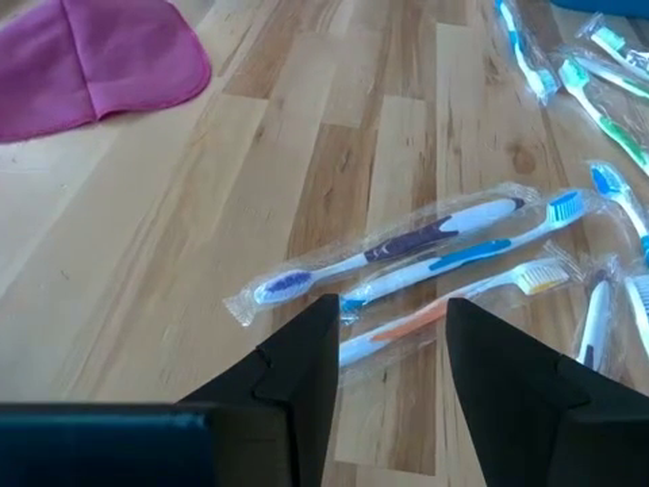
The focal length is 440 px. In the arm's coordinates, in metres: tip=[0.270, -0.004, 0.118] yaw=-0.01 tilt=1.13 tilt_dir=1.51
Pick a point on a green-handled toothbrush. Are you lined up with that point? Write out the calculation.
Green-handled toothbrush: at (572, 73)
Going straight down, the gripper lands at: (353, 468)
Error right in the picture ≈ 0.188 m
Error up in the picture ≈ 0.314 m
Picture right, in the arm's axes = (cos(yaw), sin(yaw)) = (cos(-0.01), sin(-0.01)) = (1.000, -0.010)
Picture up, in the arm's axes = (-sin(yaw), cos(yaw)) = (0.010, 1.000)
Move = error right × picture right + error up × picture up = 0.188 × (1.000, -0.010) + 0.314 × (0.010, 1.000) = (0.191, 0.312) m
Goal = tip + move = (0.270, -0.004) + (0.191, 0.312) = (0.461, 0.308) m
Distance to move = √(0.191² + 0.312²) = 0.366 m
Lined up (within 0.02 m)? 0.366 ≥ 0.02, so no
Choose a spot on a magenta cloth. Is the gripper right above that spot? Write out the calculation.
Magenta cloth: at (88, 60)
Going straight down, the gripper lands at: (353, 468)
Error right in the picture ≈ -0.212 m
Error up in the picture ≈ 0.278 m
Picture right, in the arm's axes = (cos(yaw), sin(yaw)) = (cos(-0.01), sin(-0.01)) = (1.000, -0.010)
Picture up, in the arm's axes = (-sin(yaw), cos(yaw)) = (0.010, 1.000)
Move = error right × picture right + error up × picture up = -0.212 × (1.000, -0.010) + 0.278 × (0.010, 1.000) = (-0.209, 0.280) m
Goal = tip + move = (0.270, -0.004) + (-0.209, 0.280) = (0.061, 0.276) m
Distance to move = √((-0.209)² + 0.280²) = 0.349 m
Lined up (within 0.02 m)? 0.349 ≥ 0.02, so no
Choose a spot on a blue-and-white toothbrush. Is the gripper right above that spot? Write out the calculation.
Blue-and-white toothbrush: at (614, 188)
Going straight down, the gripper lands at: (353, 468)
Error right in the picture ≈ 0.175 m
Error up in the picture ≈ 0.173 m
Picture right, in the arm's axes = (cos(yaw), sin(yaw)) = (cos(-0.01), sin(-0.01)) = (1.000, -0.010)
Picture up, in the arm's axes = (-sin(yaw), cos(yaw)) = (0.010, 1.000)
Move = error right × picture right + error up × picture up = 0.175 × (1.000, -0.010) + 0.173 × (0.010, 1.000) = (0.177, 0.171) m
Goal = tip + move = (0.270, -0.004) + (0.177, 0.171) = (0.447, 0.167) m
Distance to move = √(0.177² + 0.171²) = 0.246 m
Lined up (within 0.02 m)? 0.246 ≥ 0.02, so no
